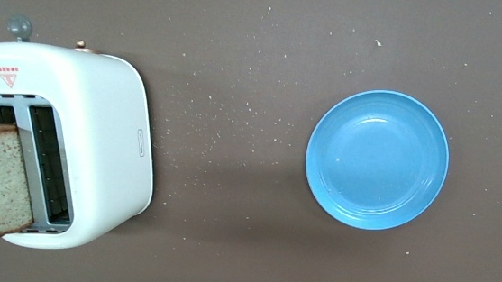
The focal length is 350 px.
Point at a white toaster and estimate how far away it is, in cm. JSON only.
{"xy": [98, 141], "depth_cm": 37.9}
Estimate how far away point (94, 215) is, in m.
0.388
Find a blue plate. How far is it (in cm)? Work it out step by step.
Position in the image: (378, 159)
Endpoints: (326, 211), (427, 109)
Size in the image = √((427 - 326)² + (211 - 109)²) = 144 px
True size ≈ 19.9 cm
Depth = focal length · true size / size in the image = 350 · 19.9 / 144 = 48.4 cm
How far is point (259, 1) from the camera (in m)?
0.467
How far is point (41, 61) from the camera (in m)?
0.342
